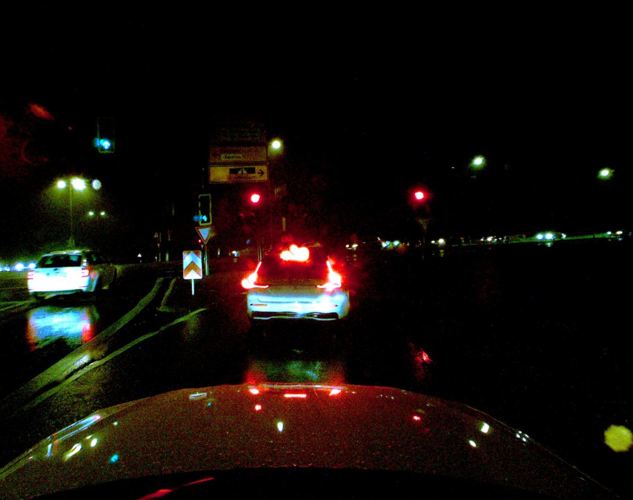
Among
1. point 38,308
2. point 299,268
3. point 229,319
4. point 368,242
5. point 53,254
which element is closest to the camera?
point 299,268

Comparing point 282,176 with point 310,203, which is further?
point 310,203

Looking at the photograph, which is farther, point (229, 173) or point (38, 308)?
point (229, 173)

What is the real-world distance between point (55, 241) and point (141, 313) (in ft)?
12.4

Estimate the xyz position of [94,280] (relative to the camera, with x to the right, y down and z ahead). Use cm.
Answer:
(-643, 87, 1022)

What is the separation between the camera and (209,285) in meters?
12.1

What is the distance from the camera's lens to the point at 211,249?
9.89 metres

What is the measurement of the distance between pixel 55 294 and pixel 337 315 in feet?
26.8

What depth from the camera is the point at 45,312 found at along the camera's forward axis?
357 inches

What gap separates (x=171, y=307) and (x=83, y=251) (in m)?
4.37

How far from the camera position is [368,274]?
51.3ft

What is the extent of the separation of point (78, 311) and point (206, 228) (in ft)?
23.1

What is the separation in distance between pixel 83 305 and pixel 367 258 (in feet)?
63.9

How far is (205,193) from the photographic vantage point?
15408 mm

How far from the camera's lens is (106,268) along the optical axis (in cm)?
1190

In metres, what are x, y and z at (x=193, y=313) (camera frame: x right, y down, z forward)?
(-2.66, 1.36, 7.89)

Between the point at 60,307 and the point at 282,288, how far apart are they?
6672mm

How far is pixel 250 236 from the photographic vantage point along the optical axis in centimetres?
5087

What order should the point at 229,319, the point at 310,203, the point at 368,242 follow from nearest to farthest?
the point at 229,319, the point at 368,242, the point at 310,203

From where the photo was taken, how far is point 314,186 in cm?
5273

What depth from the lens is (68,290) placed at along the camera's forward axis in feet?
31.1

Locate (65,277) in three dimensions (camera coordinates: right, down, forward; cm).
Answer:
(-681, 73, 950)

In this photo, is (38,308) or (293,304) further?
(38,308)
